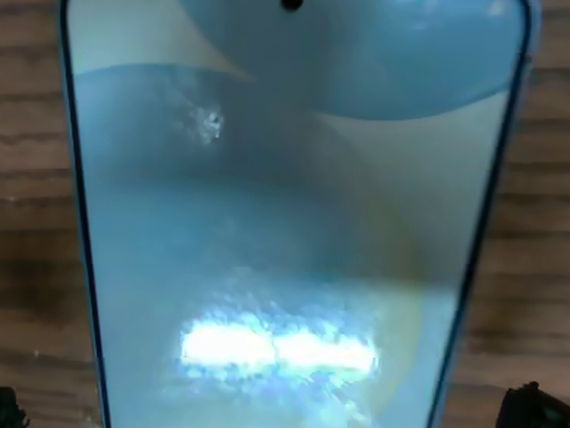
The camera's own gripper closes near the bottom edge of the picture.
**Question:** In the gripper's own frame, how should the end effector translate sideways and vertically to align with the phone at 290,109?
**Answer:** 0.008m right; 0.058m up

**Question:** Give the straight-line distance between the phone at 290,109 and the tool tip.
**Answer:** 0.059m

